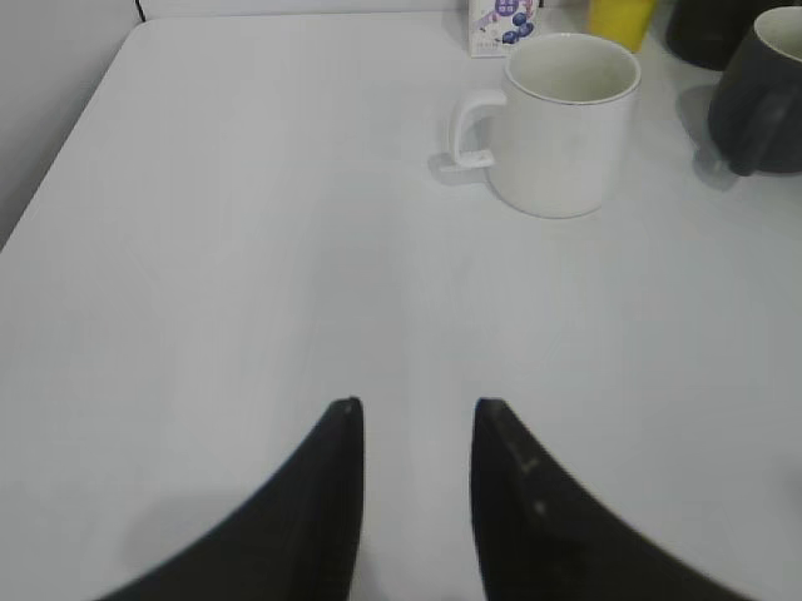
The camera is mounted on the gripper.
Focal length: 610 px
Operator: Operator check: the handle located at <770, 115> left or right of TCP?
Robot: Confirmed: right.
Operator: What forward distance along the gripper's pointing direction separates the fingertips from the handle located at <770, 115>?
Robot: About 11.9 in, forward only.
